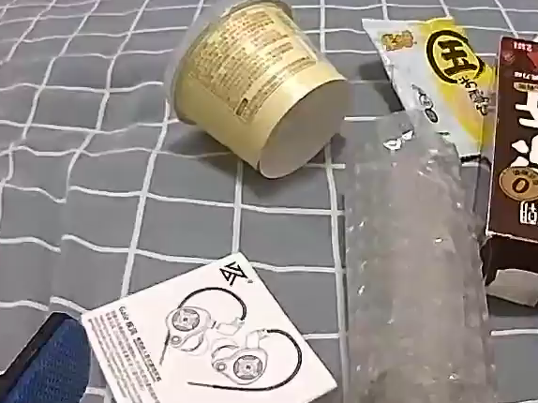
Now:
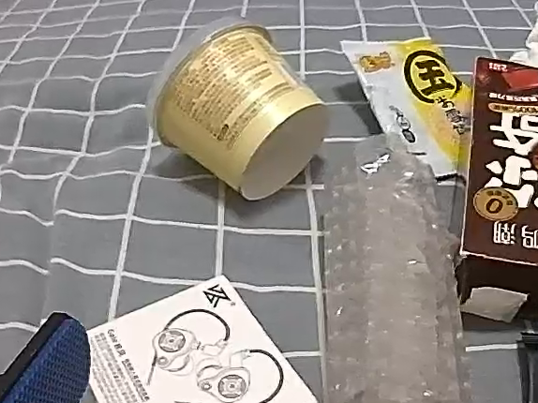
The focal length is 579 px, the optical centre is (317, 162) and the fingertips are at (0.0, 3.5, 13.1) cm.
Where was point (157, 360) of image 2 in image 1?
[170, 339]
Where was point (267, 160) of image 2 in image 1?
[287, 136]
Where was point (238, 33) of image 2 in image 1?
[257, 7]
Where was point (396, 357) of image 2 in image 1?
[422, 336]
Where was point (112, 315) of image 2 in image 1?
[125, 292]
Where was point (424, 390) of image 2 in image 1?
[449, 373]
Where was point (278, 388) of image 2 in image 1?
[296, 370]
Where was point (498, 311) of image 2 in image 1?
[522, 295]
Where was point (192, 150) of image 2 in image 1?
[210, 126]
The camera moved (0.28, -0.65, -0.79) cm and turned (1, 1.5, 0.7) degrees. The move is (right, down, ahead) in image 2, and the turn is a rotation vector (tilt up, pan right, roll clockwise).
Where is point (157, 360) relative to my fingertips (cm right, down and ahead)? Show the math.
Same point in image 1: (170, 339)
Lens distortion: too large to triangulate
Depth by eye ≈ 19.7 cm
Right of the camera ≈ -5.9 cm
Down from the camera ≈ 7.2 cm
Offset = (right, down, depth) − fingertips = (-5.9, 7.2, 19.7) − (0.0, 3.5, 13.1) = (-5.9, 3.7, 6.6) cm
Between the fingers? no
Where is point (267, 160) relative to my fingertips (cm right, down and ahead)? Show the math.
Same point in image 1: (287, 136)
Lens distortion: small
Corrected for the turn = (287, 136) rotated by (-1, -1.5, -0.7) degrees = (272, 147)
Shift in y = 147 − 160 = -13 px
Pixels from centre = 147 − 162 = -15 px
Depth = (focal length × move down − pixels from centre × move ahead) / shift = (579 × (-0.65) − (-15) × (-0.79)) / (-13) = (-376.35 − 11.85) / (-13) = -388.2 / (-13) = 29.9 cm
Right of the camera = (x − centre x) × depth / focal length = (267 − 317) × 29.9 / 579 = -2.6 cm
Down from the camera = (y − centre y) × depth / focal length = (160 − 162) × 29.9 / 579 = -0.1 cm
Offset = (right, down, depth) − fingertips = (-2.6, -0.1, 29.9) − (0.0, 3.5, 13.1) = (-2.6, -3.6, 16.8) cm
Between the fingers? no
